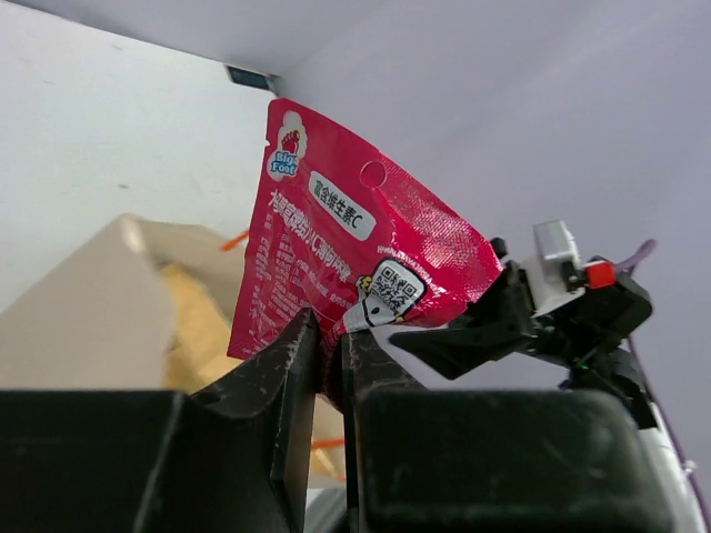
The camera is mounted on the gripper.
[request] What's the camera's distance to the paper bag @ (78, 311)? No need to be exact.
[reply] 24 cm
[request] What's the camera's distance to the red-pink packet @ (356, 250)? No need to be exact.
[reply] 12 cm
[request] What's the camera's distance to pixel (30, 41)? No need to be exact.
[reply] 49 cm
